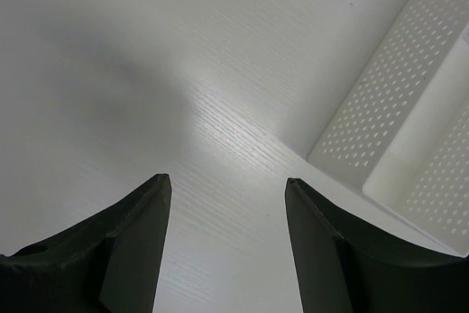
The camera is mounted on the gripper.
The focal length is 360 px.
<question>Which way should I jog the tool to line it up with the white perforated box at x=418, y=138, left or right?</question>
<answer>right</answer>
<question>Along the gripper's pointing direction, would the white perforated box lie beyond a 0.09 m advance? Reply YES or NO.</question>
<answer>YES</answer>
